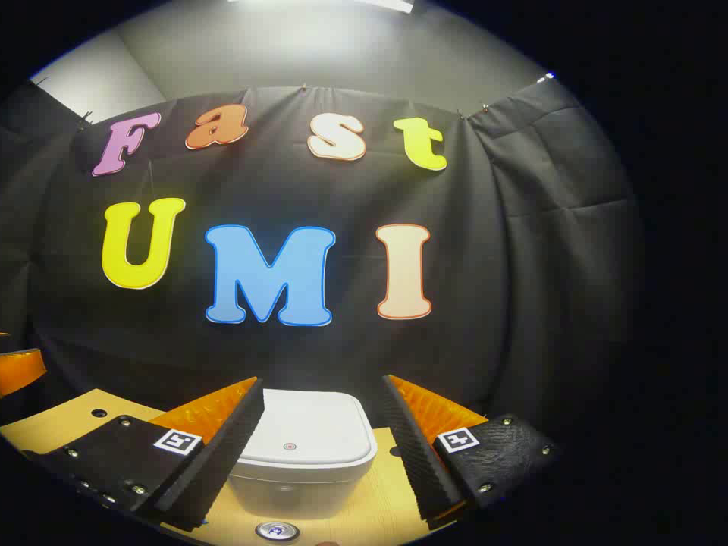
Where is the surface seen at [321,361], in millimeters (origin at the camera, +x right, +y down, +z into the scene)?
(-110, 272, 611)

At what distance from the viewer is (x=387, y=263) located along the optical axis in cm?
67.4

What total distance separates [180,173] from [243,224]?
0.300 metres

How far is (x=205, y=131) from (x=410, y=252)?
79.4cm

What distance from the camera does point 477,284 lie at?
73.7cm

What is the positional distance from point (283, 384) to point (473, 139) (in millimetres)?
1250

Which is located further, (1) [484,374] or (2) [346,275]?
(1) [484,374]

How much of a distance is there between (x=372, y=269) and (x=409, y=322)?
20.7cm

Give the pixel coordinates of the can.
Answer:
(277, 530)

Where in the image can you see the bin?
[302, 448]

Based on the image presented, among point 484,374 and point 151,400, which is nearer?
point 151,400

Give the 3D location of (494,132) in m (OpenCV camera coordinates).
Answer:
(0.617, -0.698, 0.784)

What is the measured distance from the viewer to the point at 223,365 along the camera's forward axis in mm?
532

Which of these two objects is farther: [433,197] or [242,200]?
[433,197]

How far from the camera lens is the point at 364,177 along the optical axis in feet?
2.221

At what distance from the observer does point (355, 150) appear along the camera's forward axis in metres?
0.680

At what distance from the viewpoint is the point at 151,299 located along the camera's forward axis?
1.548 ft

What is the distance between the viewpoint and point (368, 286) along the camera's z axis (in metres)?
0.658

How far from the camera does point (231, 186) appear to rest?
56.4cm
